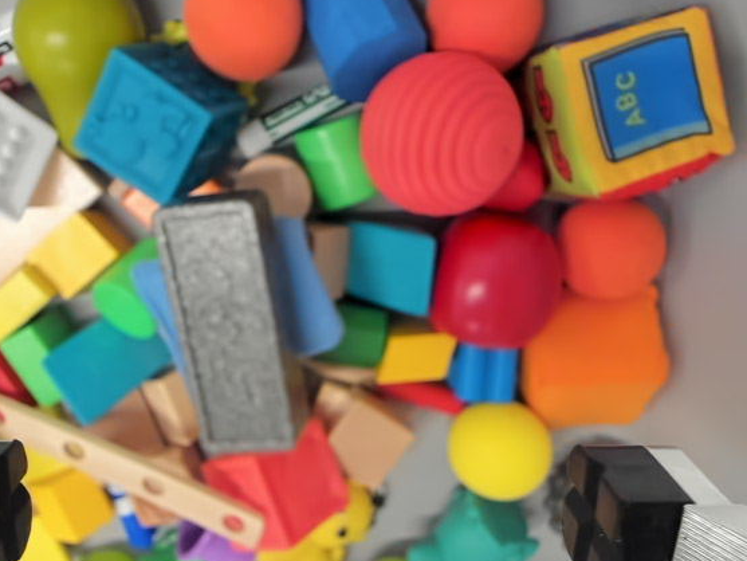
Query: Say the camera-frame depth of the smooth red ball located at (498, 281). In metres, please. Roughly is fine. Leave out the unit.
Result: 0.36
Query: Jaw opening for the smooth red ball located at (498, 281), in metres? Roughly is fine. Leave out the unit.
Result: 0.07
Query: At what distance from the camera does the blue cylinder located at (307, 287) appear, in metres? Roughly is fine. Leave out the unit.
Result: 0.34
